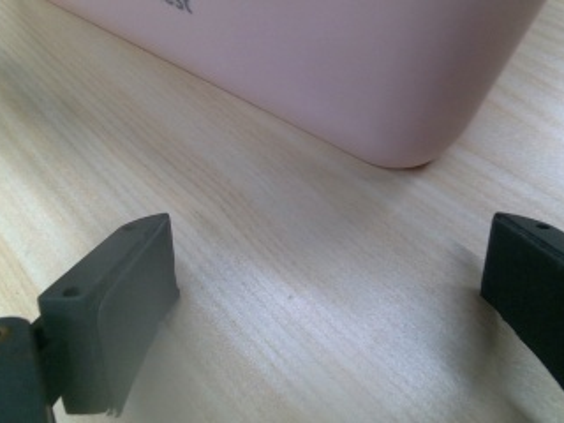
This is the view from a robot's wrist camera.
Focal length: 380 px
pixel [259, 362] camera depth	94 millimeters
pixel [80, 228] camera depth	113 millimeters
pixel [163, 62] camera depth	145 millimeters
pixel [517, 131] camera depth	125 millimeters
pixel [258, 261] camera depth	107 millimeters
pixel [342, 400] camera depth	90 millimeters
